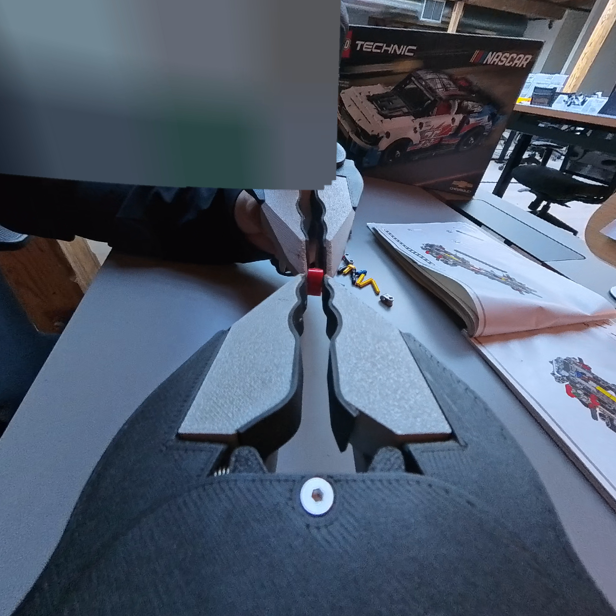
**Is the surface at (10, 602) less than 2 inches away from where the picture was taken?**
no

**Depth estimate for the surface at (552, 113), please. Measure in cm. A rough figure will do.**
148 centimeters

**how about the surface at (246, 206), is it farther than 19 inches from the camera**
no

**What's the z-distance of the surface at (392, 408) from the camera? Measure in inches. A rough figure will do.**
3 inches

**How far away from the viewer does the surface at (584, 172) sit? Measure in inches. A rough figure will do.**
74 inches

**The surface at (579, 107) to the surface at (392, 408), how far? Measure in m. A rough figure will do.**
5.11 meters

